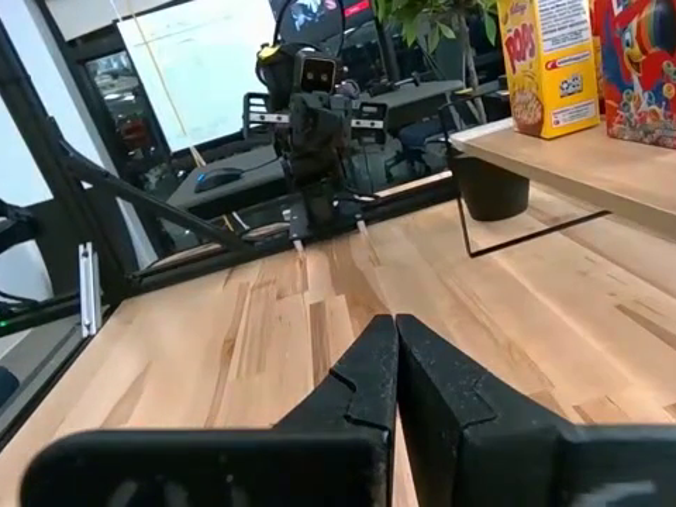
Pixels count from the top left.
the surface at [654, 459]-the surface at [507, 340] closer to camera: the surface at [654, 459]
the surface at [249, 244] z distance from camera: 77.0 centimeters
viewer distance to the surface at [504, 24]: 38.3 centimeters
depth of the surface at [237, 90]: 328.5 centimeters
